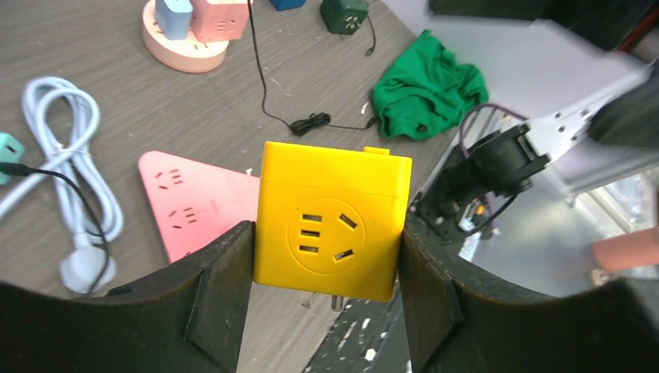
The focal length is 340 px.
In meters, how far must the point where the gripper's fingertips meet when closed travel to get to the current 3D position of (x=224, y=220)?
0.204

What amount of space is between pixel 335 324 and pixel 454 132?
0.430 meters

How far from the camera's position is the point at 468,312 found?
6.9 cm

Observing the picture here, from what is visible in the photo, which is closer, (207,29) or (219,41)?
(207,29)

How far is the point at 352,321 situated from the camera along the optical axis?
38.7cm

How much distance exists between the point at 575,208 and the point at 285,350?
71.4 cm

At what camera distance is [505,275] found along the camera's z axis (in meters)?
0.538

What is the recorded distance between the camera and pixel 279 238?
132 mm

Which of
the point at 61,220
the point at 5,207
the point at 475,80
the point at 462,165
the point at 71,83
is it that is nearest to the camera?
the point at 5,207

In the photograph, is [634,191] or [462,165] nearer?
[462,165]

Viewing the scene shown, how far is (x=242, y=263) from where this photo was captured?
12.5cm

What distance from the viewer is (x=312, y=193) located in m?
0.129

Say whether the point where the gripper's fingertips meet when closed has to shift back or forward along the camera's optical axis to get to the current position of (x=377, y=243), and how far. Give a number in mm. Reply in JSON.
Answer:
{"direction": "back", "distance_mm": 20}

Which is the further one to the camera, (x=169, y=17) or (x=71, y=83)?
(x=169, y=17)

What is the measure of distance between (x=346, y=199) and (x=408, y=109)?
0.467 metres

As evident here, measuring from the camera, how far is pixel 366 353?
37.9cm

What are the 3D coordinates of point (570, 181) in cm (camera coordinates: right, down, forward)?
(54.9, -1.6, 75.8)

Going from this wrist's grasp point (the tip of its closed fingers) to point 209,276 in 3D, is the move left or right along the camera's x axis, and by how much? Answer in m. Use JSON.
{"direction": "left", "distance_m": 0.030}

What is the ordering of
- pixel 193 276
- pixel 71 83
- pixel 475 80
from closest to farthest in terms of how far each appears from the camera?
pixel 193 276, pixel 71 83, pixel 475 80

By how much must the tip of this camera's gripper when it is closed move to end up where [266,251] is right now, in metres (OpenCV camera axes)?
(-0.022, 0.007, -0.017)

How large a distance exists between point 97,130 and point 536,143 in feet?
1.665

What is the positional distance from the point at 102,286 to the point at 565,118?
20.52 inches

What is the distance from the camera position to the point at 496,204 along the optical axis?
60.0 cm

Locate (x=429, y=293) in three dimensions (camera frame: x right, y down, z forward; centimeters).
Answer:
(2.8, 3.0, 9.5)

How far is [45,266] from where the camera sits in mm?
281

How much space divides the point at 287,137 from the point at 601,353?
0.430 m

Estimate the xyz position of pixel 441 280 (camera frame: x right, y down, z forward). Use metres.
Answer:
(0.029, 0.023, 0.085)
